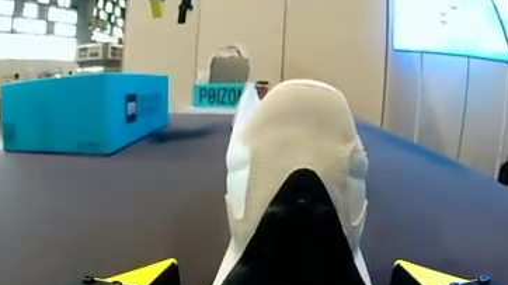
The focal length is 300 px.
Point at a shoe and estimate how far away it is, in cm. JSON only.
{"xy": [292, 278], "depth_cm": 12.8}
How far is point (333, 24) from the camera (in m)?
2.152
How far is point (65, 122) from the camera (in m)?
0.417
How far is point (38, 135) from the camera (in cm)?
41.3
